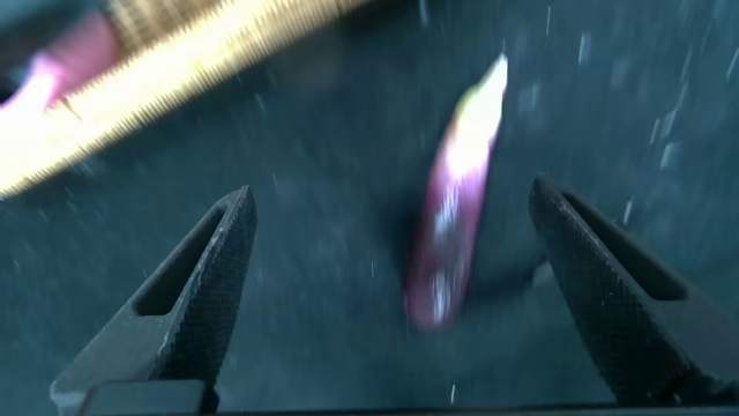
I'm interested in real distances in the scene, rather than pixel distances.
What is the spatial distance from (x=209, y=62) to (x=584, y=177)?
25.6cm

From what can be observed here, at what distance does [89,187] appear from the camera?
25.1cm

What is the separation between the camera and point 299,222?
0.261m

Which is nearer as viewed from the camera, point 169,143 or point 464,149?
point 464,149

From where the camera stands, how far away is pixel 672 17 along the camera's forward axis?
0.236m

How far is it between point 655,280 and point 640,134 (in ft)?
0.743

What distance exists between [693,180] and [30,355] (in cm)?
50.2

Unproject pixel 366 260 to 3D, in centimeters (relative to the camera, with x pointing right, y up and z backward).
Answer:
(0.3, -3.9, -27.0)

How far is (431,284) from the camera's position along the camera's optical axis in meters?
0.234

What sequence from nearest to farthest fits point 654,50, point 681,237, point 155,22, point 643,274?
point 643,274
point 155,22
point 654,50
point 681,237

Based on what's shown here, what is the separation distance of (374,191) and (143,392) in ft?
0.681

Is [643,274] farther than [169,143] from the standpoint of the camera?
No

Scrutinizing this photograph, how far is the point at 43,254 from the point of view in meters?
0.261

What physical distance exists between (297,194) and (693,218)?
0.944ft

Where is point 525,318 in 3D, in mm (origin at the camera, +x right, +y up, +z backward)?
(126, -86, -285)

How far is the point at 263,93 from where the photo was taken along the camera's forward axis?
239 millimetres

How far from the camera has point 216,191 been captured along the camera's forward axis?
0.834 ft

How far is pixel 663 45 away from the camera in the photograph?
0.240 metres

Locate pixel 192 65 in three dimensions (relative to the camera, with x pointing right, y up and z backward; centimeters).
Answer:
(-9.1, 7.6, -20.0)

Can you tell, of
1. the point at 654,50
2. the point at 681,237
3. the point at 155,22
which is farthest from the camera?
the point at 681,237

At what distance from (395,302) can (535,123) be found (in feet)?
0.522

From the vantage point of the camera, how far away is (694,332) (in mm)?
67

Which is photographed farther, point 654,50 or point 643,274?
point 654,50
